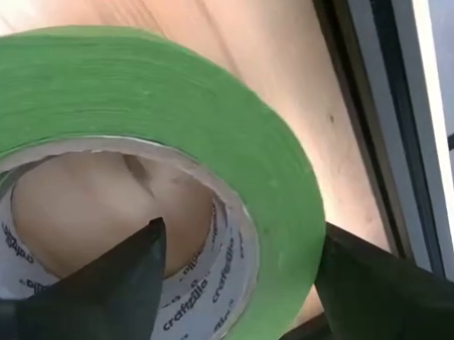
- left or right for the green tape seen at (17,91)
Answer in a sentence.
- To center on the green tape seen at (17,91), the arm must translate left.
